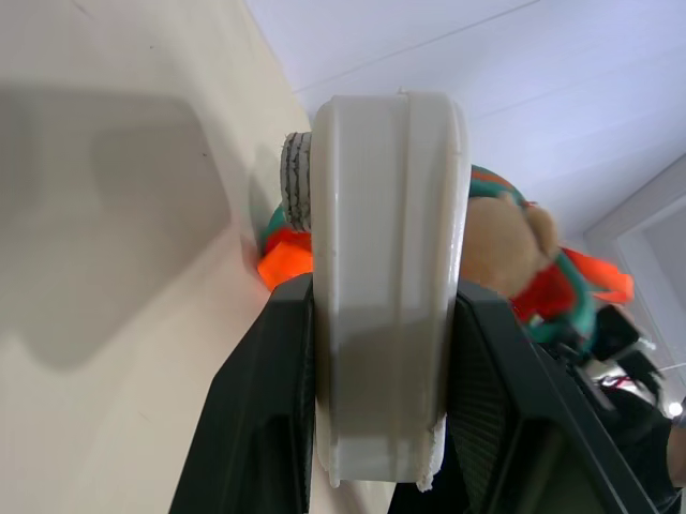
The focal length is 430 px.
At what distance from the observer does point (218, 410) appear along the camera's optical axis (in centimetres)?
6.4

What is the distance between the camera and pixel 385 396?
8.1cm

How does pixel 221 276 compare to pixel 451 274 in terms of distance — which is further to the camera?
pixel 221 276

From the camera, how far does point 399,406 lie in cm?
8.2

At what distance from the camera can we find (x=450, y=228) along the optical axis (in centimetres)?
7.3

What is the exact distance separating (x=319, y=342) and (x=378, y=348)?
1.1 cm

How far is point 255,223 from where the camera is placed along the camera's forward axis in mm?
254

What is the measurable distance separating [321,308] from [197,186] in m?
0.143

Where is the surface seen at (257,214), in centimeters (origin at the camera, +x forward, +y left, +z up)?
(26.2, 5.3, 2.7)

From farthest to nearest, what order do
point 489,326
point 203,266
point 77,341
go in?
point 203,266
point 77,341
point 489,326

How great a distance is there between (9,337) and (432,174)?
0.328 feet

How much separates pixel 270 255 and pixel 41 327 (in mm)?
143

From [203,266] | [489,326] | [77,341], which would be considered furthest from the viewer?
[203,266]

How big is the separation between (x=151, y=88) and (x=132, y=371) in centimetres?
12.4

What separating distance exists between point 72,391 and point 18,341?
18 mm

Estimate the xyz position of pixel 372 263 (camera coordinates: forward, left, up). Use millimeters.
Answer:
(74, -5, -1)

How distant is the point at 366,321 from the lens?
0.248 feet

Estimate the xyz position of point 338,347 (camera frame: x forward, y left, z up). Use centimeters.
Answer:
(7.7, 0.1, -1.6)

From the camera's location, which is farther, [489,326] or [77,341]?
[77,341]

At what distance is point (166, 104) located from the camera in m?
0.189

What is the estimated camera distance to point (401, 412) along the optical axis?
8.2cm

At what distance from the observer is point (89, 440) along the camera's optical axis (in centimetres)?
10.6

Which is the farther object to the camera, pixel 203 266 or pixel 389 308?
pixel 203 266
